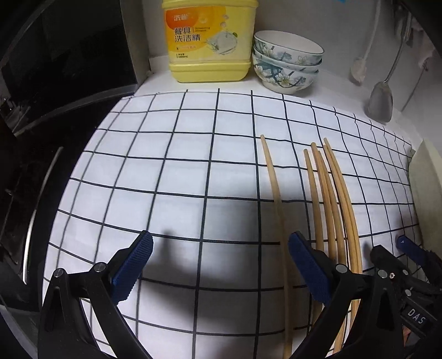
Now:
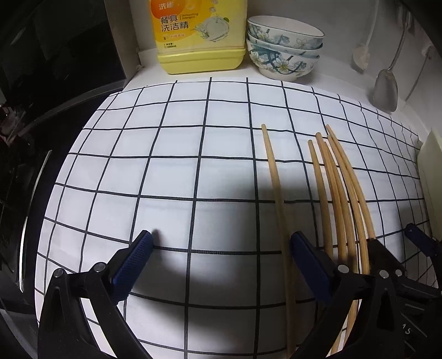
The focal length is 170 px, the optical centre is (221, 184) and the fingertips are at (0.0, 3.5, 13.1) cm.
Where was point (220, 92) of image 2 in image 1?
[227, 103]
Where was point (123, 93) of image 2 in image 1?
[136, 97]
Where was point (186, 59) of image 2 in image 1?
[196, 69]
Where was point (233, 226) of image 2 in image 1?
[237, 219]
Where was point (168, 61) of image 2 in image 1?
[179, 70]
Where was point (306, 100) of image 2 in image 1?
[304, 112]
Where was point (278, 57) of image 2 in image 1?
[281, 72]
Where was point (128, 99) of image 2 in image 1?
[142, 104]
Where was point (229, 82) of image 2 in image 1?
[235, 94]
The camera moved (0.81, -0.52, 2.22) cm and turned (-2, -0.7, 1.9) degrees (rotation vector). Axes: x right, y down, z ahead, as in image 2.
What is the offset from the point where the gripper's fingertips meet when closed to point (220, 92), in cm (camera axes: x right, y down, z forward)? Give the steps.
Same point in image 1: (227, 103)
Lens distortion: too large to triangulate
Depth ≈ 18.1 cm
Right of the camera ≈ -0.1 cm
Down from the camera ≈ -11.0 cm
Offset = (right, down, depth) - fingertips = (-0.1, -11.0, 18.1) - (0.0, 3.5, 13.1) = (-0.1, -14.5, 5.0) cm
Between the fingers? no
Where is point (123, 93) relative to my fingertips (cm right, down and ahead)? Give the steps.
Same point in image 1: (136, 97)
Lens distortion: too large to triangulate
Depth ≈ 19.2 cm
Right of the camera ≈ -14.3 cm
Down from the camera ≈ -13.4 cm
Offset = (right, down, depth) - fingertips = (-14.3, -13.4, 19.2) - (0.0, 3.5, 13.1) = (-14.3, -16.9, 6.1) cm
Between the fingers? no
